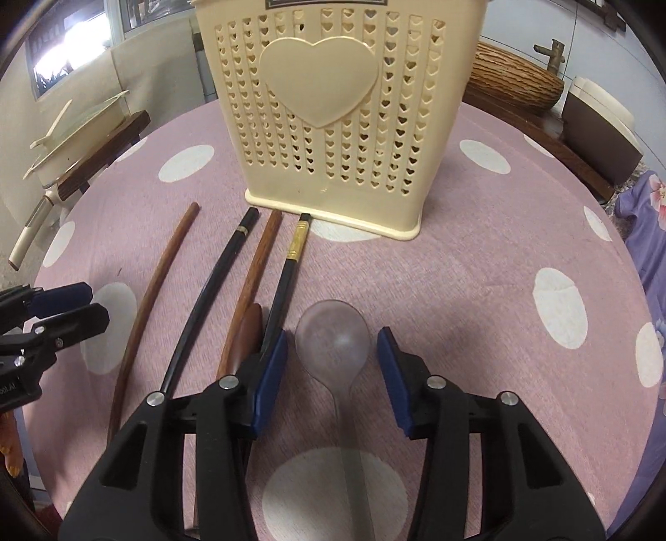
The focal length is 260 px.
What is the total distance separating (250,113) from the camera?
0.122 m

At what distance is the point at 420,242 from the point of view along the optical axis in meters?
0.163

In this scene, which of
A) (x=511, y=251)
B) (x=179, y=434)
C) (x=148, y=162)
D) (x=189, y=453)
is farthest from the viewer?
(x=148, y=162)

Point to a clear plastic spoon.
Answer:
(333,337)

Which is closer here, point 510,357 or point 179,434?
point 179,434

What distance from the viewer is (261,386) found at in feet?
0.252

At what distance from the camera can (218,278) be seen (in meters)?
0.144

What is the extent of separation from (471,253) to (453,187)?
0.074 meters

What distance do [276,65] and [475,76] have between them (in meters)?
0.621

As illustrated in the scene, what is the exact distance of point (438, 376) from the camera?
80 millimetres

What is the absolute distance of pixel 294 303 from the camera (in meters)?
0.138

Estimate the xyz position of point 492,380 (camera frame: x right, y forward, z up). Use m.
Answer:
(0.088, 0.110, -0.061)

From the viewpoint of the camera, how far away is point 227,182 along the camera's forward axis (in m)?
0.202

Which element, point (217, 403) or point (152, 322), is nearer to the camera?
point (217, 403)

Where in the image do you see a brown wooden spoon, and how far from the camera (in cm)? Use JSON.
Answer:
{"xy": [246, 337], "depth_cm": 11.5}

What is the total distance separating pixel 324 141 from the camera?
124 mm

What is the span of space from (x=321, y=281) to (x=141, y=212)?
0.188 m

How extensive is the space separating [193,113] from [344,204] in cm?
36.4

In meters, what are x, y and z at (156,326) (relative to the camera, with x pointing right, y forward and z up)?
(-0.108, 0.128, -0.035)
